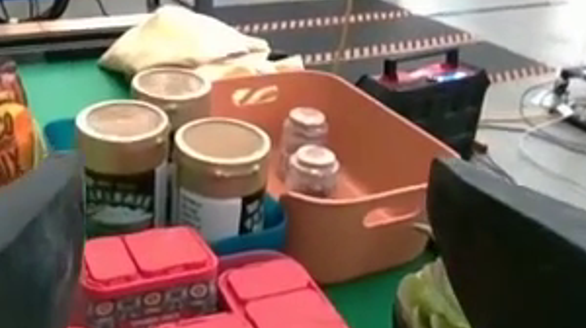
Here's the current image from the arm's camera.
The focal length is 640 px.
Give me the width of the tan-lidded jar at (x=223, y=145), please.
0.054 m.
Estimate the distance from the camera to the tan-lidded jar at (x=223, y=145).
0.390 m.
How long is the tan-lidded jar at (x=223, y=145) in reality?
0.077 m.
